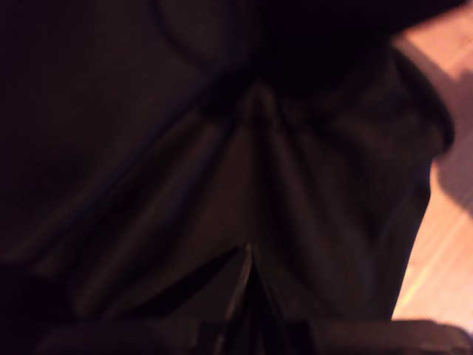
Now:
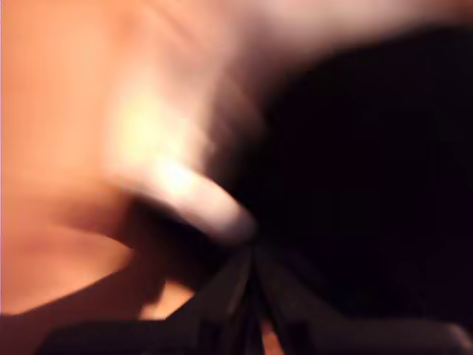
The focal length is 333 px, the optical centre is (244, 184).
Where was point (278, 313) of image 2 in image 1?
on the gripper
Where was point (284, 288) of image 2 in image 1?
on the gripper
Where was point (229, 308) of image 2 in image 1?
on the gripper
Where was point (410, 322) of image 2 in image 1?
on the gripper
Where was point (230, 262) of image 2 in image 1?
on the gripper
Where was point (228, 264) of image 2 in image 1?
on the gripper
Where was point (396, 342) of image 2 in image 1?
on the gripper
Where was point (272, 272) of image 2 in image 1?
on the gripper
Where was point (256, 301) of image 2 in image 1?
on the gripper
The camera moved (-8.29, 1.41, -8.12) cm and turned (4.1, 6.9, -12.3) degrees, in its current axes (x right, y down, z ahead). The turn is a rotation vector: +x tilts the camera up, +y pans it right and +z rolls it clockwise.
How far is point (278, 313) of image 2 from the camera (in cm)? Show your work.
Match in image 1: it moves with the camera, so can't triangulate
Estimated depth ≈ 8.3 cm
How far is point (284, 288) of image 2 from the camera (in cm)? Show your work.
Match in image 1: it moves with the camera, so can't triangulate
Estimated depth ≈ 9.3 cm
